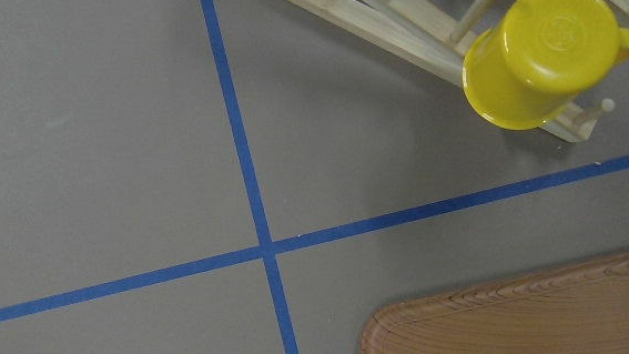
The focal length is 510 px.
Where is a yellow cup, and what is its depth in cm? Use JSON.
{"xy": [558, 40], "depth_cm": 29.0}
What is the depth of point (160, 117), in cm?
41.2
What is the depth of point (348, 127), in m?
0.406
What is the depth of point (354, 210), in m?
0.400
